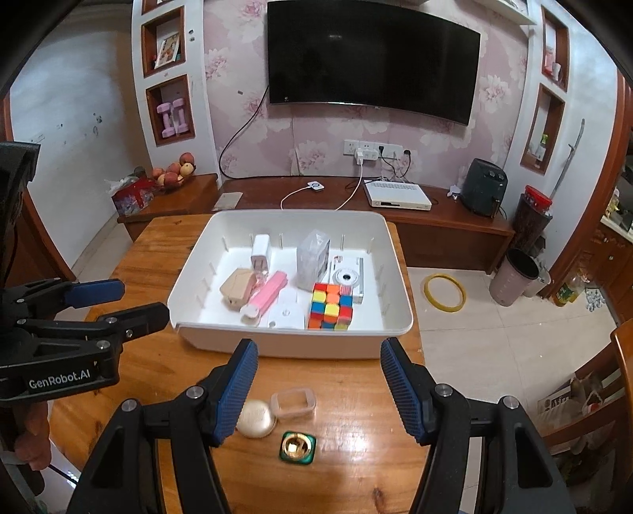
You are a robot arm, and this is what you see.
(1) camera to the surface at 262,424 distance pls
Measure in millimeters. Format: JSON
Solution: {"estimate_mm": 242}
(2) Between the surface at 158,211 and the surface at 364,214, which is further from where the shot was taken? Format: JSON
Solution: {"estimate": "surface at 158,211"}
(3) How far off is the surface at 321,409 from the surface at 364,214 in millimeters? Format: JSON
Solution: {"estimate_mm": 318}
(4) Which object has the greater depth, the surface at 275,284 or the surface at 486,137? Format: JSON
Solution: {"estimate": "surface at 486,137"}
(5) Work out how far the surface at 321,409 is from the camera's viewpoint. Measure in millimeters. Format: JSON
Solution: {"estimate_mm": 272}
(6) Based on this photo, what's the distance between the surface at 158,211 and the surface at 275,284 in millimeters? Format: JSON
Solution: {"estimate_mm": 922}
